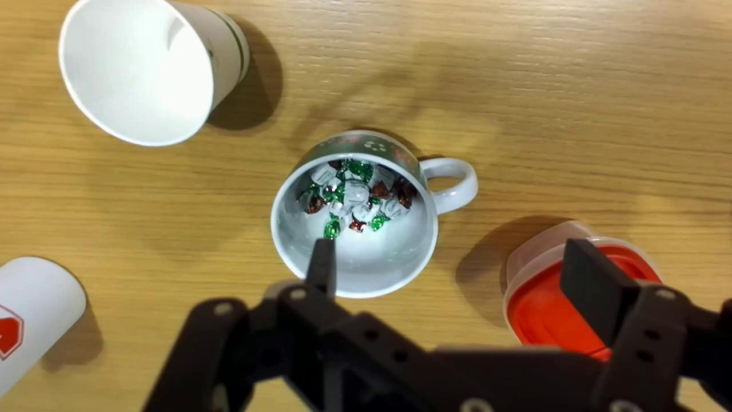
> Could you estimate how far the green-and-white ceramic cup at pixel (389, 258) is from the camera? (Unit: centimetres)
35.0 centimetres
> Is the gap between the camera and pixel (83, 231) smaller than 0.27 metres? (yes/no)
no
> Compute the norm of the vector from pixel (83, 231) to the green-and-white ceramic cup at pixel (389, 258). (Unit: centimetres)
31.1 centimetres
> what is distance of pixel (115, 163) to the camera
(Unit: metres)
0.385 metres
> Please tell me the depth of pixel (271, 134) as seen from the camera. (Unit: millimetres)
363 millimetres
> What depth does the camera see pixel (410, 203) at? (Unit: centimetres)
35.1 centimetres
